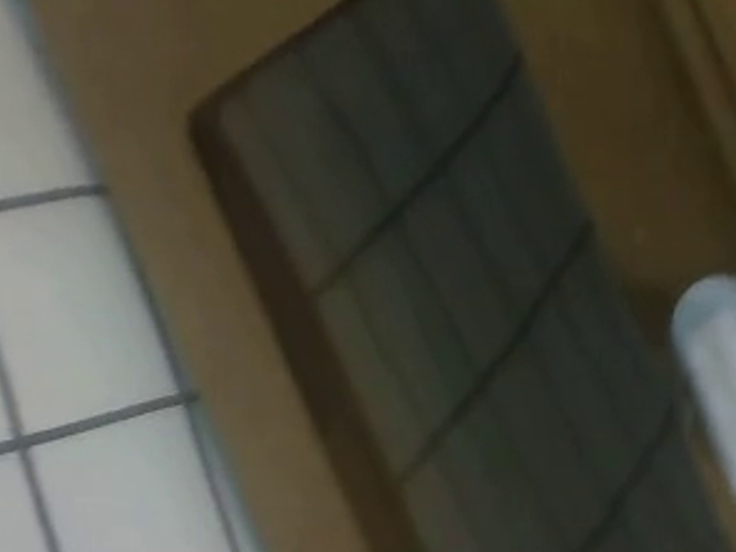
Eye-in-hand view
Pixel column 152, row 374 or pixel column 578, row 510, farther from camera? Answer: pixel column 152, row 374
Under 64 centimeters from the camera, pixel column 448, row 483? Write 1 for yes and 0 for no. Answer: 1
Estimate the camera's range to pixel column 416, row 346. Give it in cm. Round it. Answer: 29 centimeters
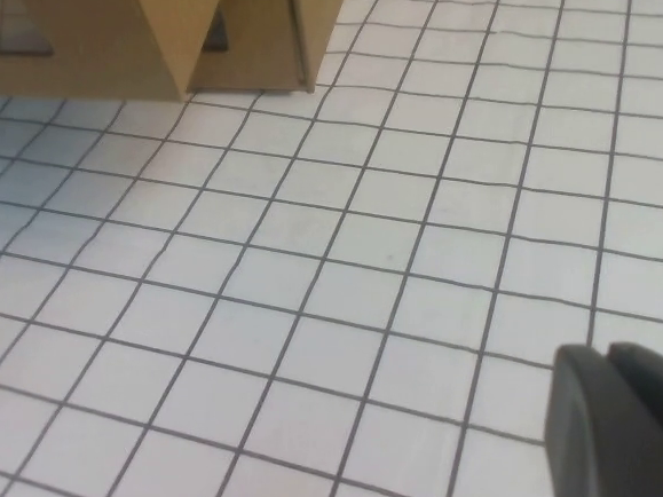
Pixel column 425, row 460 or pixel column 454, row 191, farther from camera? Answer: pixel column 454, row 191
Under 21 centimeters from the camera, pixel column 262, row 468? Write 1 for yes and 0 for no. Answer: 0
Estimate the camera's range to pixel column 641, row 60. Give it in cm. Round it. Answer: 48 centimeters
